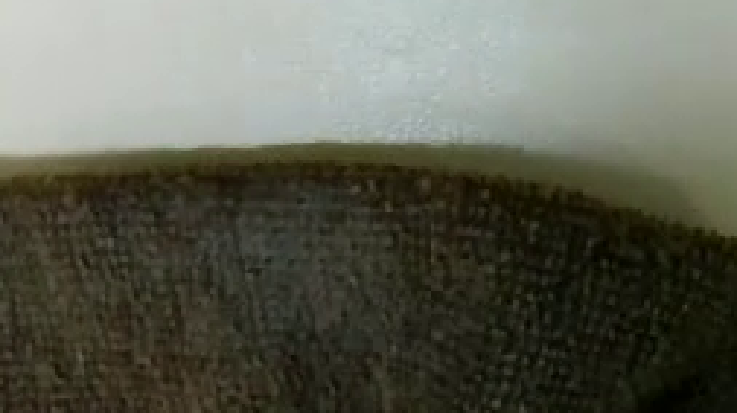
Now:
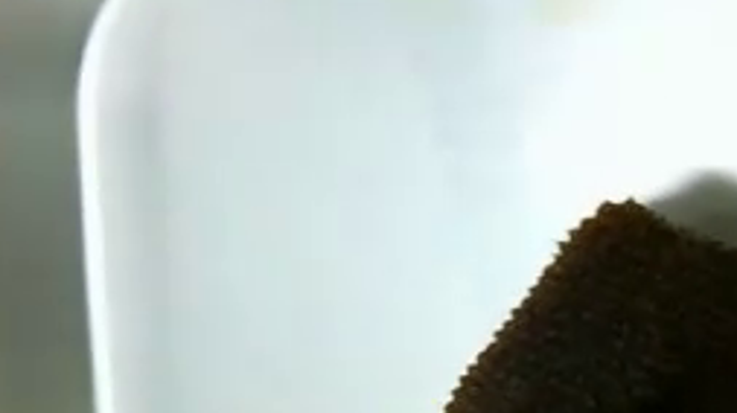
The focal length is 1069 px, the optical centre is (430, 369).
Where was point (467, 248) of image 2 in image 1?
out of view
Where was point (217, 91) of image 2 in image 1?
out of view
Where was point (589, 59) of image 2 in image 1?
out of view
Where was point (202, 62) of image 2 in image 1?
out of view
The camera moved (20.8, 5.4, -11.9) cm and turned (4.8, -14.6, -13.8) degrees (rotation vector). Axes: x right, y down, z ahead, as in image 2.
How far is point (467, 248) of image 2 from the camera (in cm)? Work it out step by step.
Match in image 1: out of view, so can't triangulate
Depth by eye ~ 16.6 cm
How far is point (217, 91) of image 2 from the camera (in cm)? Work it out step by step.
Match in image 1: out of view, so can't triangulate
Depth by eye ~ 17.9 cm
